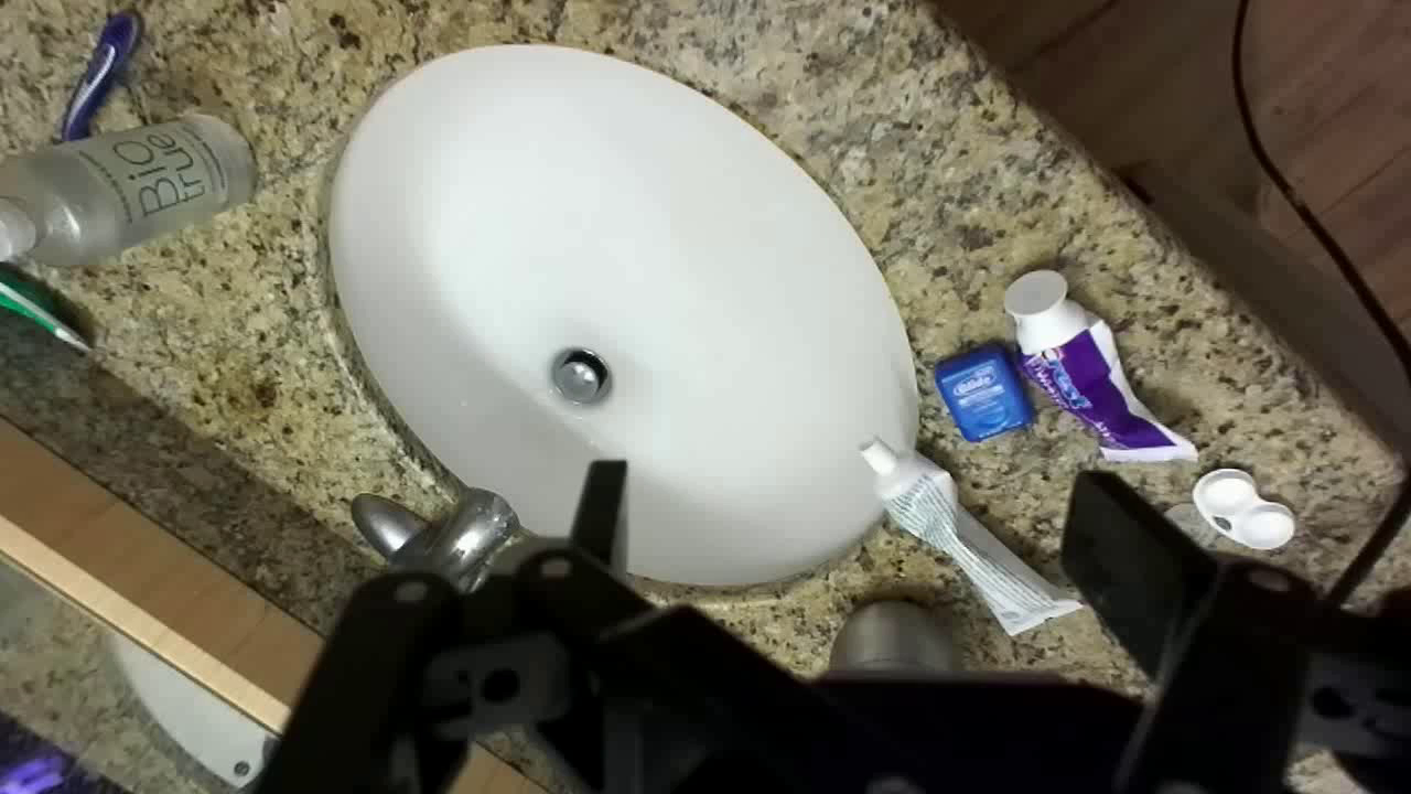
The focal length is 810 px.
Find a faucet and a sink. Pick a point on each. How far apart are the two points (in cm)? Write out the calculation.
Faucet: pixel (458, 542), depth ≈ 52.6 cm
Sink: pixel (627, 277), depth ≈ 51.7 cm
Offset in the image plane ≈ 20.4 cm
Depth offset = 52.6 − 51.7 = 0.9 cm
Distance = √(offset in the image plane² + depth offset²) = √(20.4² + 0.9²) = 20.4 cm
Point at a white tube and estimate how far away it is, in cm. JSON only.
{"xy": [969, 542], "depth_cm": 52.0}
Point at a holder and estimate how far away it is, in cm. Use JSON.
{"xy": [892, 636], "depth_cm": 53.3}
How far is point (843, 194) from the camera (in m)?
0.456
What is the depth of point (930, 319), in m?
0.479
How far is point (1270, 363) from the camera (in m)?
0.449
